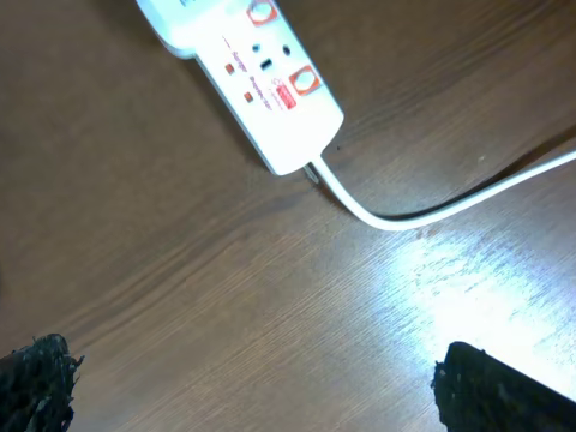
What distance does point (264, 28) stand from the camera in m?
0.26

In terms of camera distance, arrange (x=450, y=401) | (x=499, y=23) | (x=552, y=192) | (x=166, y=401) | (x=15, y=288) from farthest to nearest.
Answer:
(x=552, y=192), (x=499, y=23), (x=166, y=401), (x=15, y=288), (x=450, y=401)

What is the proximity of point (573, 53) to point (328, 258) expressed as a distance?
26.8 cm

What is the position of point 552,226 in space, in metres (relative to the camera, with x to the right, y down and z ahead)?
(0.230, 0.009, 0.355)

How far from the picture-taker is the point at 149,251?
0.937 feet

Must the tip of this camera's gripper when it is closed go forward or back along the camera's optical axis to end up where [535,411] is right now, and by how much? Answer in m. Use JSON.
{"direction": "back", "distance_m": 0.028}

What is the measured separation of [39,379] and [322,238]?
24.8 cm

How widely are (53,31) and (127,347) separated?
0.23 metres

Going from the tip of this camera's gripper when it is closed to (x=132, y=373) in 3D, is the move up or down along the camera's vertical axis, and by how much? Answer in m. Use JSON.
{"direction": "down", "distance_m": 0.088}

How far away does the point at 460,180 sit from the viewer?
33.2 cm

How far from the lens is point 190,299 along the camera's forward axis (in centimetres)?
29.6

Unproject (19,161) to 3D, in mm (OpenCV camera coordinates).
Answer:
(-190, -39, 261)

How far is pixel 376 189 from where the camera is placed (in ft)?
1.04

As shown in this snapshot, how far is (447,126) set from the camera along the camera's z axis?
32.4cm

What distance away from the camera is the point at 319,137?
27.5 cm

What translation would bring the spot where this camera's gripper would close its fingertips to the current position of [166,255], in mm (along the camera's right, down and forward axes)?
(-85, -5, 194)

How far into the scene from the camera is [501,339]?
1.174ft

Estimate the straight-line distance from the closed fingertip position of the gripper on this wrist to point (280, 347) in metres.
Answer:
0.23

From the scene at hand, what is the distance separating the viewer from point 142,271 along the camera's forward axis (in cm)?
28.6

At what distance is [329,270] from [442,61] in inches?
7.44

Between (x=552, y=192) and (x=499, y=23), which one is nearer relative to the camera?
(x=499, y=23)

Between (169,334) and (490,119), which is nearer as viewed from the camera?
(169,334)

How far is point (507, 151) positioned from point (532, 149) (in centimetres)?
2.4

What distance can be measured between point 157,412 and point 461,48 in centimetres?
37.7

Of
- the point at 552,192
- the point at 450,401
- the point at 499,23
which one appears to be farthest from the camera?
the point at 552,192

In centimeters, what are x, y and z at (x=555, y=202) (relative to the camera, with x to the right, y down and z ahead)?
(23.0, -1.2, 35.3)

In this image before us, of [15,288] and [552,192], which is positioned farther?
[552,192]
